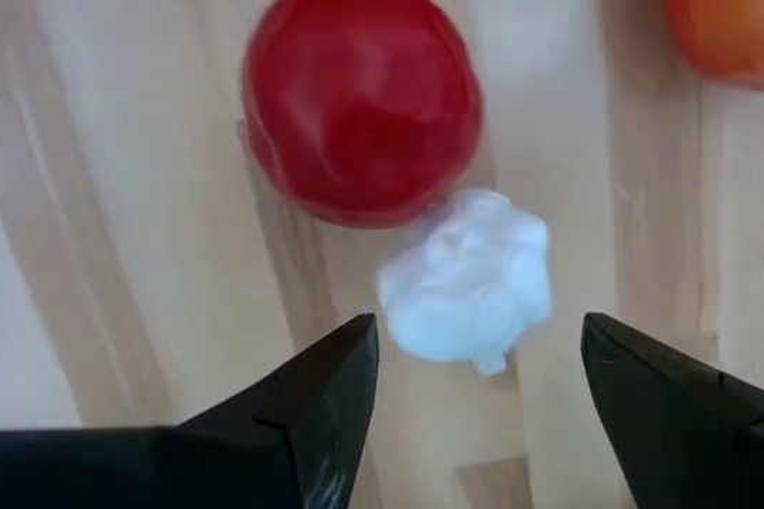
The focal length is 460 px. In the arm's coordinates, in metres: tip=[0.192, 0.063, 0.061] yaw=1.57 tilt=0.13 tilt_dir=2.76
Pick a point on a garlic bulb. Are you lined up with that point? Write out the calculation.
Garlic bulb: at (464, 277)
Spot straight below the gripper: (477, 311)
Gap right in the picture: about -0.003 m
Gap up in the picture: about 0.008 m
Picture right, in the arm's axes = (cos(yaw), sin(yaw)) = (cos(1.57), sin(1.57)) = (0.001, 1.000)
Picture up, in the arm's axes = (-sin(yaw), cos(yaw)) = (-1.000, 0.001)
Move = gap right * picture right + gap up * picture up = -0.003 * (0.001, 1.000) + 0.008 * (-1.000, 0.001) = (-0.008, -0.003) m
Goal = tip + move = (0.192, 0.063) + (-0.008, -0.003) = (0.184, 0.060) m
Distance to move = sqrt((-0.008)^2 + (-0.003)^2) = 0.009 m
Lined up (within 0.02 m)? 0.009 < 0.02, so yes
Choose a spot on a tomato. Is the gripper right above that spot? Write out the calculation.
Tomato: at (364, 105)
Spot straight below the gripper: (477, 311)
Gap right in the picture: about -0.028 m
Gap up in the picture: about 0.053 m
Picture right, in the arm's axes = (cos(yaw), sin(yaw)) = (cos(1.57), sin(1.57)) = (0.001, 1.000)
Picture up, in the arm's axes = (-sin(yaw), cos(yaw)) = (-1.000, 0.001)
Move = gap right * picture right + gap up * picture up = -0.028 * (0.001, 1.000) + 0.053 * (-1.000, 0.001) = (-0.053, -0.028) m
Goal = tip + move = (0.192, 0.063) + (-0.053, -0.028) = (0.139, 0.035) m
Distance to move = sqrt((-0.053)^2 + (-0.028)^2) = 0.060 m
Lined up (within 0.02 m)? 0.060 >= 0.02, so no
